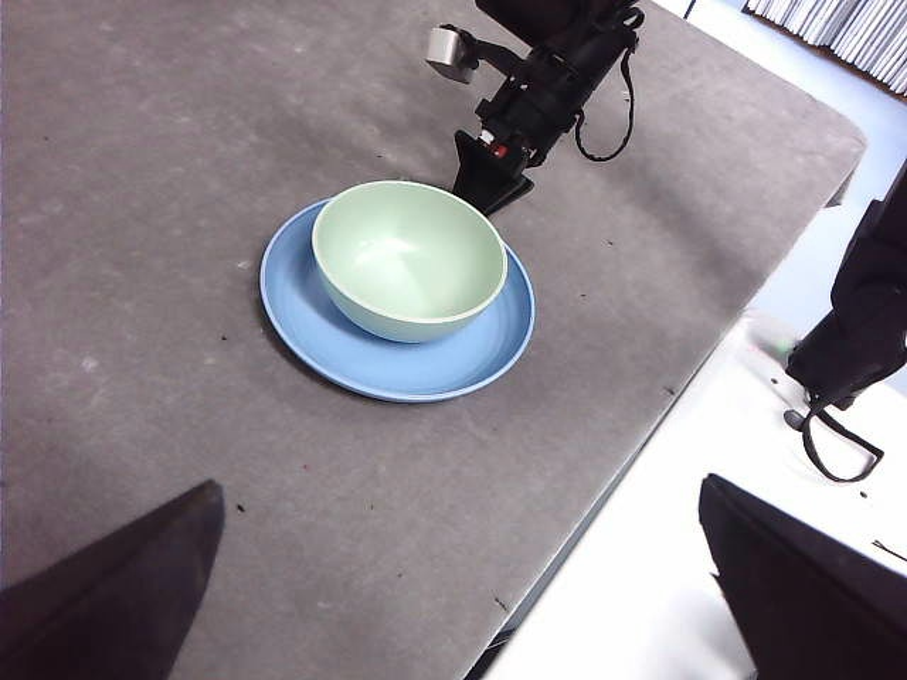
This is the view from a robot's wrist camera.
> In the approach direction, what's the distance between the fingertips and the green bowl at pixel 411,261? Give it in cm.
38.7 cm
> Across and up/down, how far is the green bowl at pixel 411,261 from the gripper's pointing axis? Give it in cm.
left by 4.2 cm, down by 4.6 cm
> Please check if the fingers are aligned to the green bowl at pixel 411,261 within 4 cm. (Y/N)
N
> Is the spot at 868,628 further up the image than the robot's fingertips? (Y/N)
N
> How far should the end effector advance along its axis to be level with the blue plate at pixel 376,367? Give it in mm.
298 mm
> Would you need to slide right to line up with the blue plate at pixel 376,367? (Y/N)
N
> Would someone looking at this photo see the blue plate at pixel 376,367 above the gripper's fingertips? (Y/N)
Y
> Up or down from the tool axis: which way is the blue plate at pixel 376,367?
down
